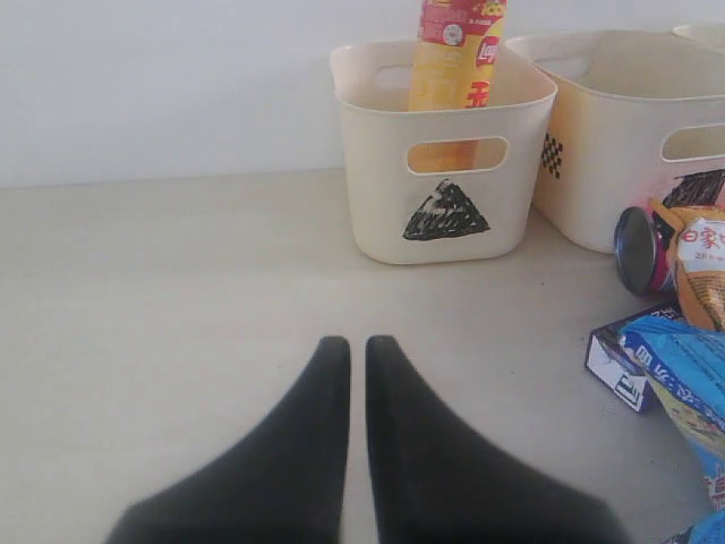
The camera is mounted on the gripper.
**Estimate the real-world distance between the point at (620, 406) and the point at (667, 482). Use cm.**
About 5.4 centimeters apart.

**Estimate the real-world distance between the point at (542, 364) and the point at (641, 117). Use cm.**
About 19.0 centimeters apart.

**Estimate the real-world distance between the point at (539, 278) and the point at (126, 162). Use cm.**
About 48.0 centimeters apart.

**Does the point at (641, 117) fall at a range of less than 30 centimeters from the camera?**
no

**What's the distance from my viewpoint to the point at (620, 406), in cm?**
Looks like 35.7 centimeters.

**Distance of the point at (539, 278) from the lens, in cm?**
The depth is 47.7 centimeters.

